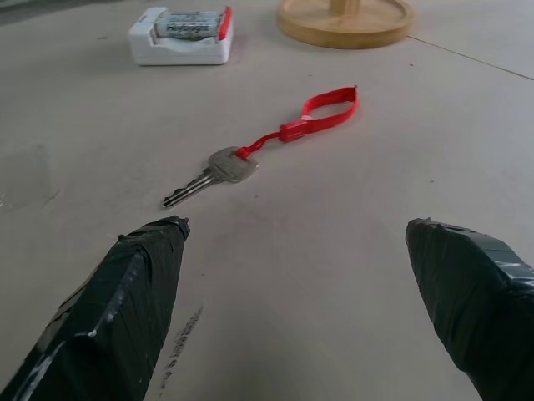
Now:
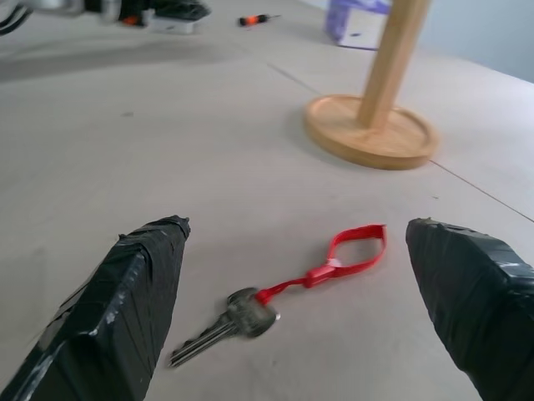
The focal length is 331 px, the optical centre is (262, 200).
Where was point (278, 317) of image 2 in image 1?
[258, 165]
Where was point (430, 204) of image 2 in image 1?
[405, 71]
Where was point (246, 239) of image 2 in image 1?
[225, 115]
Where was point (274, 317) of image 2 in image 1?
[255, 166]
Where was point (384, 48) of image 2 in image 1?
out of view
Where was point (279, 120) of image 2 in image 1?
[253, 23]
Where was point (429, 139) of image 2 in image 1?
[404, 14]
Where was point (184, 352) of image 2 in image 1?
[175, 197]
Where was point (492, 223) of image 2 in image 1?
[467, 78]
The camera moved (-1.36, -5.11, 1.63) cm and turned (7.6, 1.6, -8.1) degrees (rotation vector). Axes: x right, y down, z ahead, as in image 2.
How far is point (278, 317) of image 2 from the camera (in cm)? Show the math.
In image 1: (258, 165)
Lens distortion: small
With the camera's turn undone = (258, 165) rotated by (-7.6, -1.6, 8.1) degrees = (251, 208)
Disparity in y = 208 − 317 = -109 px
Pixels from centre = 208 − 200 = 8 px
Depth = (focal length × move down − pixels from centre × move ahead) ÷ disparity = (331 × (-5.11) − 8 × 1.63) ÷ (-109) = (-1691.41 − 13.04) ÷ (-109) = -1704.45 ÷ (-109) = 15.6 cm
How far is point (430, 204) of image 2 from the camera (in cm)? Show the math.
In image 1: (405, 71)
Lens distortion: small
With the camera's turn undone = (405, 71) rotated by (-7.6, -1.6, 8.1) degrees = (402, 140)
Disparity in y = 140 − 204 = -64 px
Pixels from centre = 140 − 200 = -60 px
Depth = (focal length × move down − pixels from centre × move ahead) ÷ disparity = (331 × (-5.11) − (-60) × 1.63) ÷ (-64) = (-1691.41 − (-97.8)) ÷ (-64) = -1593.61 ÷ (-64) = 24.9 cm
